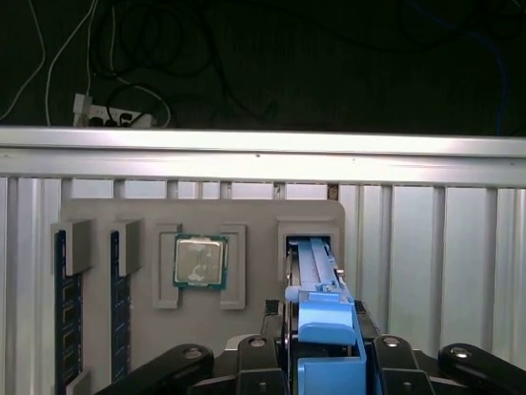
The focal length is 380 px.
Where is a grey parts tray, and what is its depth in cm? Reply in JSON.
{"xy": [250, 214], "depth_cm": 27.3}
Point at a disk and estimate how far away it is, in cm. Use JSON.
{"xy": [315, 271], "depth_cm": 18.1}
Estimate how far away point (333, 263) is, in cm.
19.4
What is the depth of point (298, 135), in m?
0.28
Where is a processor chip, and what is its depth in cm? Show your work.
Location: (199, 260)
Endpoints: (174, 260), (227, 263)
Apparent size = √((227 − 174)² + (263 − 260)²) = 53 px
Actual size ≈ 3.6 cm
Distance from the camera = focal length × actual size ÷ apparent size = 380 × 3.6 ÷ 53 = 25.8 cm
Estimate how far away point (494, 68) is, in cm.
110.3
